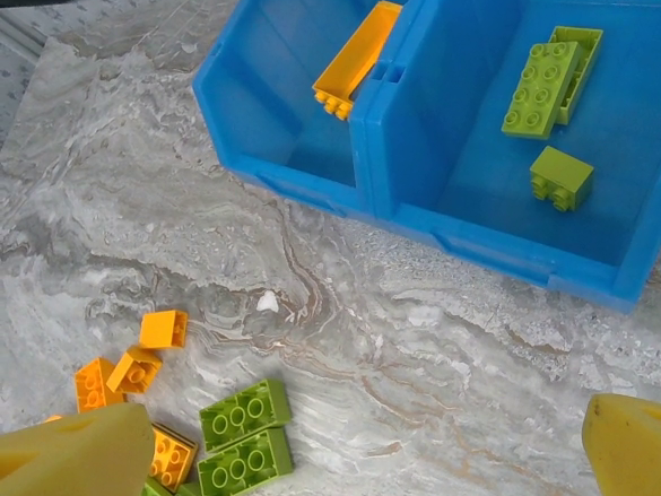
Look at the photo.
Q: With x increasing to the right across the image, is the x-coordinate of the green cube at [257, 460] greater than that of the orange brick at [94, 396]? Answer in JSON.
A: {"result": "yes"}
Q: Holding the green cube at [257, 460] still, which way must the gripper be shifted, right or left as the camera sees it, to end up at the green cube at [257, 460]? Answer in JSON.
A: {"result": "left"}
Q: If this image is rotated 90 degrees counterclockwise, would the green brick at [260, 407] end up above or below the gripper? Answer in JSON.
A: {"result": "below"}
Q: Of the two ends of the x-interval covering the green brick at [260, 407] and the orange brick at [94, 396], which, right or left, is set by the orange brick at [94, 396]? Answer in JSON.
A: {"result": "left"}
